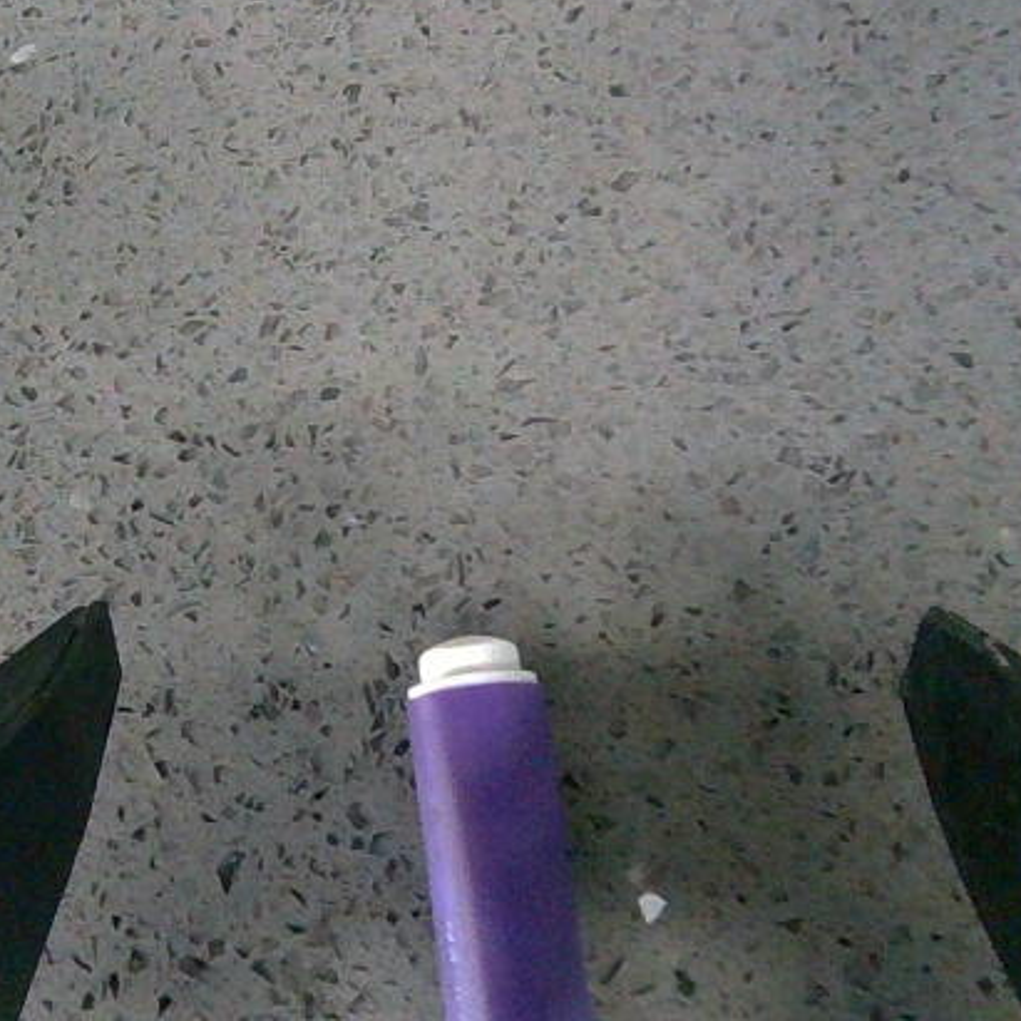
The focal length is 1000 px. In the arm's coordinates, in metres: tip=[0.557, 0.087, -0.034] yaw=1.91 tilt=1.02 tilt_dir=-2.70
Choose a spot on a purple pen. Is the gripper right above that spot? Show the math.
Purple pen: at (508, 947)
Spot straight below the gripper: (505, 672)
Error right in the picture ≈ -0.001 m
Error up in the picture ≈ -0.027 m
Picture right, in the arm's axes = (cos(yaw), sin(yaw)) = (cos(1.91), sin(1.91)) = (-0.333, 0.943)
Picture up, in the arm's axes = (-sin(yaw), cos(yaw)) = (-0.943, -0.333)
Move = error right × picture right + error up × picture up = -0.001 × (-0.333, 0.943) + (-0.027) × (-0.943, -0.333) = (0.026, 0.008) m
Target = tip + move = (0.557, 0.087) + (0.026, 0.008) = (0.583, 0.095) m
Length of the move = √(0.026² + 0.008²) = 0.027 m
Lined up (within 0.02 m)? 0.027 ≥ 0.02, so no
